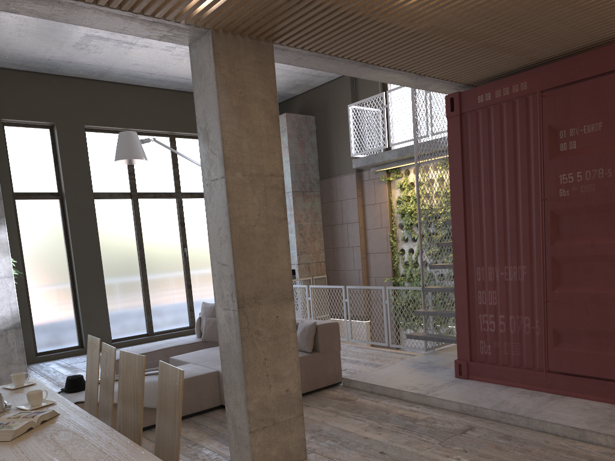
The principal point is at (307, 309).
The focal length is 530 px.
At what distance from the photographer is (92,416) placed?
297 cm

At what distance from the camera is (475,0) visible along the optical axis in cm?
349

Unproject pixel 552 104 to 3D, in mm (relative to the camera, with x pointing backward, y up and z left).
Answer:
(-4771, 1859, -2223)

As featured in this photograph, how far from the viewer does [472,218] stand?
562 centimetres

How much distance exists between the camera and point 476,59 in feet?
15.4

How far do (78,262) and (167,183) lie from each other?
2.54 meters

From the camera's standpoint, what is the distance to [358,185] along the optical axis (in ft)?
36.0

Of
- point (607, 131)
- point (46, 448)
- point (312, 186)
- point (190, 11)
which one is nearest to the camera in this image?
point (46, 448)

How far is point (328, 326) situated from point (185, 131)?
686 cm

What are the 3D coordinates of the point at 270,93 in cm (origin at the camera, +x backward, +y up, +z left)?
(-394, 162, 28)

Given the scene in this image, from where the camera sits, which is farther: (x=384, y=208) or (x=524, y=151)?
(x=384, y=208)

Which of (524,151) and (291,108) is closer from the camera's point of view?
(524,151)

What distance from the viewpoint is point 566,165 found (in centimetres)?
475

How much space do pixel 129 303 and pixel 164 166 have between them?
2.97 metres

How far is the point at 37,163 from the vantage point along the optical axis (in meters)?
9.54

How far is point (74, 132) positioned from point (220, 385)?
21.5 feet

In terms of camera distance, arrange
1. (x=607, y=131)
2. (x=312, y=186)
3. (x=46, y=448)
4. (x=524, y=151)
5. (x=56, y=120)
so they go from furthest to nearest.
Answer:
1. (x=312, y=186)
2. (x=56, y=120)
3. (x=524, y=151)
4. (x=607, y=131)
5. (x=46, y=448)

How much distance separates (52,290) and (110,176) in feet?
8.14

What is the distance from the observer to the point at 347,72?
476cm

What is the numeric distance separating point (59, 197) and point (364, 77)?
276 inches

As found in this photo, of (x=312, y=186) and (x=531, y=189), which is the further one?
(x=312, y=186)

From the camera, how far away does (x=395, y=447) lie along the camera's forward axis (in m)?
4.42

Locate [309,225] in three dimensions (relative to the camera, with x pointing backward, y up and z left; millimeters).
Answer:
(-11697, 1862, -47)
